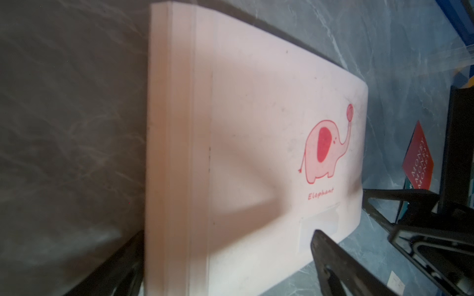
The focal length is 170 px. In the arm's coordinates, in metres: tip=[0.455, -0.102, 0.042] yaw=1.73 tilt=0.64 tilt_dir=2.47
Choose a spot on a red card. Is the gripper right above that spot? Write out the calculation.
Red card: at (418, 164)
Spot straight below the gripper: (215, 219)
Gap right in the picture ≈ 0.398 m
Gap up in the picture ≈ 0.005 m
Picture right, in the arm's axes = (cos(yaw), sin(yaw)) = (cos(1.73), sin(1.73)) = (-0.159, 0.987)
Picture up, in the arm's axes = (-sin(yaw), cos(yaw)) = (-0.987, -0.159)
Move = gap right * picture right + gap up * picture up = 0.398 * (-0.159, 0.987) + 0.005 * (-0.987, -0.159) = (-0.068, 0.392) m
Goal = tip + move = (0.455, -0.102) + (-0.068, 0.392) = (0.387, 0.290) m
Length of the move = sqrt((-0.068)^2 + 0.392^2) = 0.398 m
Lined up (within 0.02 m)? 0.398 >= 0.02, so no
